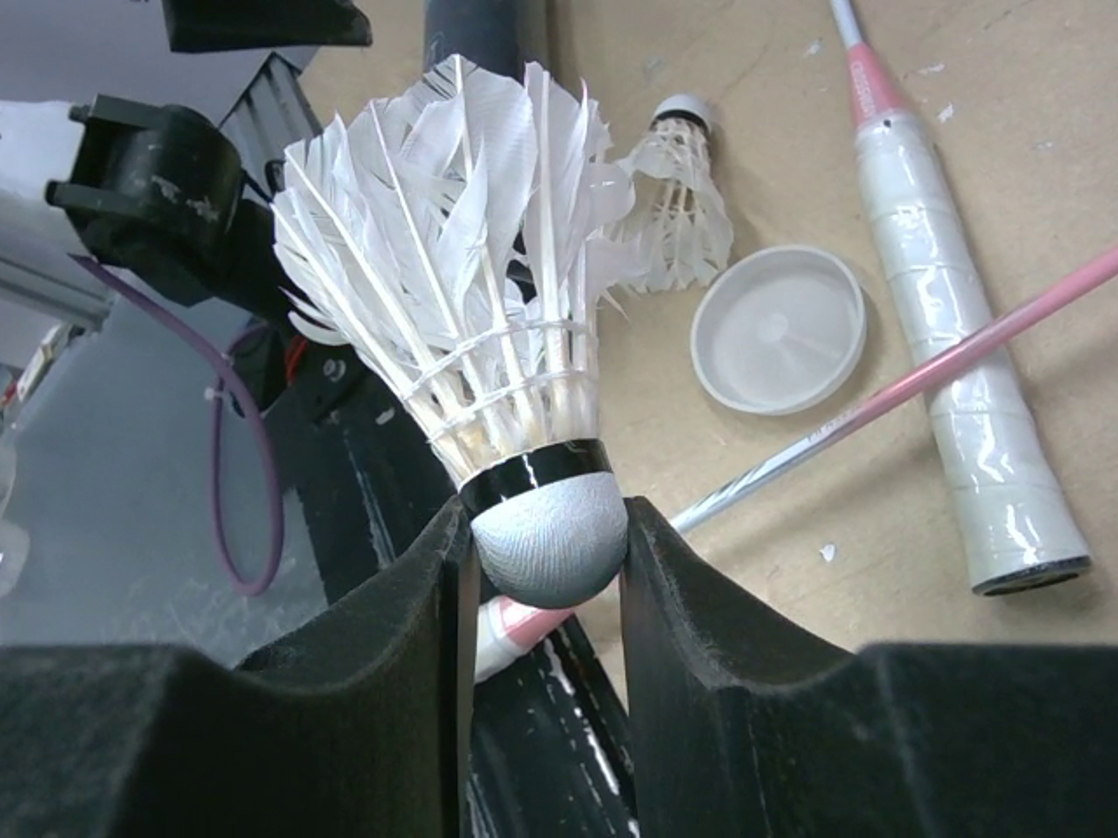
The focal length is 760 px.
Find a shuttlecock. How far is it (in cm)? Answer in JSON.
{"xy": [676, 226], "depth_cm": 32.6}
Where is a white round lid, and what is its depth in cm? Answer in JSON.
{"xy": [778, 318], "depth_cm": 28.5}
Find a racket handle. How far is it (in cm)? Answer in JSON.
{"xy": [1021, 533], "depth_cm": 20.0}
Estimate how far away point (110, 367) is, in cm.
67.9
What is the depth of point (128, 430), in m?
0.62
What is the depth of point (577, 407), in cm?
12.4
